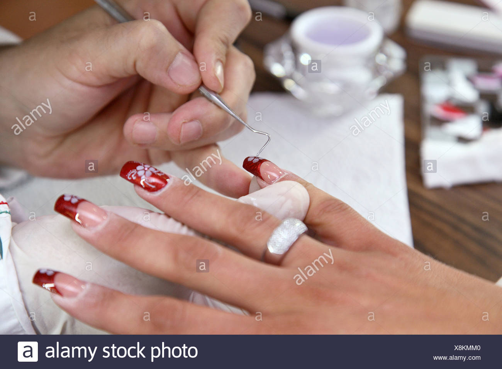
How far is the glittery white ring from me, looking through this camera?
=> 28.4 cm.
